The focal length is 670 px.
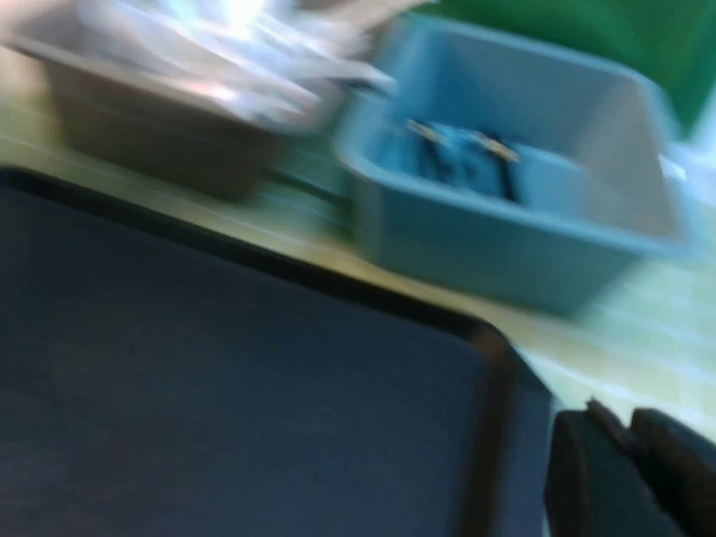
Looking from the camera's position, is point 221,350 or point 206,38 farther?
point 206,38

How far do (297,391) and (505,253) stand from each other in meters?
0.163

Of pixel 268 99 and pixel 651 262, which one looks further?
pixel 268 99

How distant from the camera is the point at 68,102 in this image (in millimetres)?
493

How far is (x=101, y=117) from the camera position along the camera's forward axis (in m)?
0.495

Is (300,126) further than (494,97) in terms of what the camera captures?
No

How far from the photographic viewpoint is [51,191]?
48.0 centimetres

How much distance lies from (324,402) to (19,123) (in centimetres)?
35.8

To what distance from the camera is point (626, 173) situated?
22.04 inches

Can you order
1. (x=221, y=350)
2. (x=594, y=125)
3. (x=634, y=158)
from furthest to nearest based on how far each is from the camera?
(x=594, y=125), (x=634, y=158), (x=221, y=350)

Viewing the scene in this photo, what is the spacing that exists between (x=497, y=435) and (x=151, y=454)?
188 mm

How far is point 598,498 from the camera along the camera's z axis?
0.084m

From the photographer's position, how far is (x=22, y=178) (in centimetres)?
48.2

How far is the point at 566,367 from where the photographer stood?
0.454m

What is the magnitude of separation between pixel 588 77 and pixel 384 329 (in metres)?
0.328

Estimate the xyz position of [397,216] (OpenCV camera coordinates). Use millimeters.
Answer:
(26, -34, 439)

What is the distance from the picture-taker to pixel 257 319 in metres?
0.429

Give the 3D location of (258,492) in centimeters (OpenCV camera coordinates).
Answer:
(-5.0, 11.2, 33.8)

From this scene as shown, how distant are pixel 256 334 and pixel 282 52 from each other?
24.0cm

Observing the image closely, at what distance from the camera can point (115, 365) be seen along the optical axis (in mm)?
382

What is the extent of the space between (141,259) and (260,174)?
106mm

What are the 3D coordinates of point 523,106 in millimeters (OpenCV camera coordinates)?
(155, -152, 636)

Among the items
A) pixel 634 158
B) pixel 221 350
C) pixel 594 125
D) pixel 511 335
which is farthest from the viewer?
pixel 594 125
